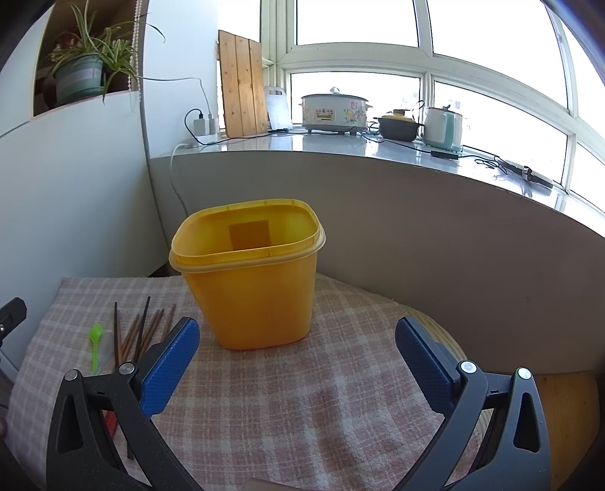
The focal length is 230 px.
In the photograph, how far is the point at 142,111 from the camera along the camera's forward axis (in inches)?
15.96

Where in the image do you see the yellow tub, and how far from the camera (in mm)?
[249,279], 182 mm

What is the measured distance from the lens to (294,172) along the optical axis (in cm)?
35.3

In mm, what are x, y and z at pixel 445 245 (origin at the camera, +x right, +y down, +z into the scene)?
(224, -9, 302)

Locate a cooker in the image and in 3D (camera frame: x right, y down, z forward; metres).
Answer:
(334,109), at (0.122, -0.475, 0.668)

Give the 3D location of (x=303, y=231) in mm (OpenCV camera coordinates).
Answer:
(6, -22, 252)

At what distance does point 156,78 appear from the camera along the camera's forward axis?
391mm

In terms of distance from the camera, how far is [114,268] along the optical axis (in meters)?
0.455

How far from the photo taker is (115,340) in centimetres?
22.6

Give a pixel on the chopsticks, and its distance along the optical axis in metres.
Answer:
(145, 332), 0.253 metres

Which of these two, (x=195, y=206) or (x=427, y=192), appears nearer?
(x=427, y=192)

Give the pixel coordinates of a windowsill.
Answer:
(384, 150)

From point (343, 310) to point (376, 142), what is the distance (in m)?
0.435

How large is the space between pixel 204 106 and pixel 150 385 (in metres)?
0.765

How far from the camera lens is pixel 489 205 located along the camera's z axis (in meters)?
0.246

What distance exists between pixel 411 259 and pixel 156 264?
64.8cm

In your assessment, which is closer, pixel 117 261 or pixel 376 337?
pixel 376 337

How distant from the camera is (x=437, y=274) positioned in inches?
12.91

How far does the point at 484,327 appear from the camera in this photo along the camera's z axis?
319 mm

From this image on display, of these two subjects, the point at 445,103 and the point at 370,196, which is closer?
the point at 370,196

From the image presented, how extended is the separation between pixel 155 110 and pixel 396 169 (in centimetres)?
58.3
